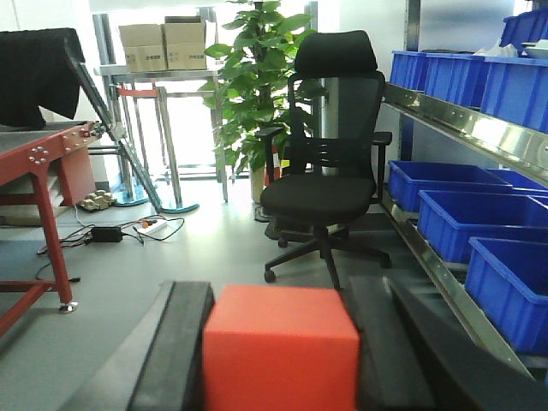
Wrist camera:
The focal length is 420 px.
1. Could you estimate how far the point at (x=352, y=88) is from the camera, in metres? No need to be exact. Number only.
2.1
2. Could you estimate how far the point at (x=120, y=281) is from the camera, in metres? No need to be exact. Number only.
2.1
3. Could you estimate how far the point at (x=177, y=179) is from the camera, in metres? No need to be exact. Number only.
2.9
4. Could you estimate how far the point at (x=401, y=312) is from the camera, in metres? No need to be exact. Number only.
0.1
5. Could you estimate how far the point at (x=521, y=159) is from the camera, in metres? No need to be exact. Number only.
1.0
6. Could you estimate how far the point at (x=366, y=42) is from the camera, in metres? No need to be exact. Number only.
1.9
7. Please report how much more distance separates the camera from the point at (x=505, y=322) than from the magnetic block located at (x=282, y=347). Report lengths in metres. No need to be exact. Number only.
1.0
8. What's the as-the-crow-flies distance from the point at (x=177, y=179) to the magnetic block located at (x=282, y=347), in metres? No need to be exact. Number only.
2.9
